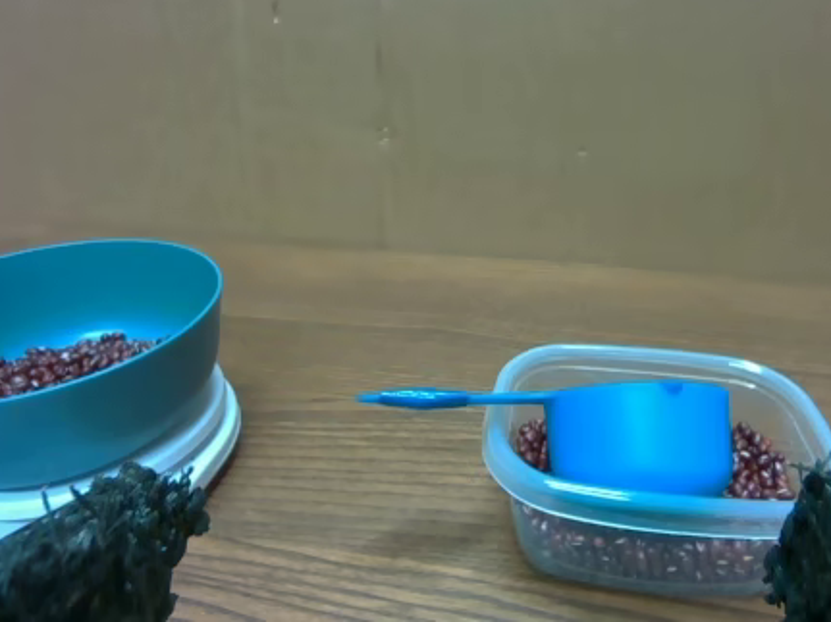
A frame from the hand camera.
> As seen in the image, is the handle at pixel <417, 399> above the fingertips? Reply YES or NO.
YES.
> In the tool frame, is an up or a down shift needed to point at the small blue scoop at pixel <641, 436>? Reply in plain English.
In the gripper's frame, pointing straight at the small blue scoop at pixel <641, 436> requires the gripper to move down.
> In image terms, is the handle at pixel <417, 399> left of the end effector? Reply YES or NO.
YES
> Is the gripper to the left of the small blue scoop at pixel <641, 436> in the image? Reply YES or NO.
YES
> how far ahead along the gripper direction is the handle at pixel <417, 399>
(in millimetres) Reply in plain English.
The approach-axis offset between the TCP and the handle at pixel <417, 399> is 155 millimetres.
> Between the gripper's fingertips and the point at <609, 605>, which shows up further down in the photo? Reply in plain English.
In the photo, the point at <609, 605> appears further down.
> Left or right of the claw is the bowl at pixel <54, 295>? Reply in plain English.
Relative to the end effector, the bowl at pixel <54, 295> falls on the left.
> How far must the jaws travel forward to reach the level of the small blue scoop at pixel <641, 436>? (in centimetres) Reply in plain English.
The axial distance from the jaws to the small blue scoop at pixel <641, 436> is 13 centimetres.
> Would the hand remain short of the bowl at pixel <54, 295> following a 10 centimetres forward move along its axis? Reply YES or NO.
YES
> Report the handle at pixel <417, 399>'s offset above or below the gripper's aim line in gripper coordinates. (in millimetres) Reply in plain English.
In the gripper's frame, the vertical correction needed to align with the handle at pixel <417, 399> is 94 millimetres down.
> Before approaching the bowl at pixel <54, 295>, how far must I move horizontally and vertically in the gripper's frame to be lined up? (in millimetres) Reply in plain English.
In gripper coordinates, pointing the fingers straight at the bowl at pixel <54, 295> calls for a shift of 271 millimetres left and 100 millimetres down.
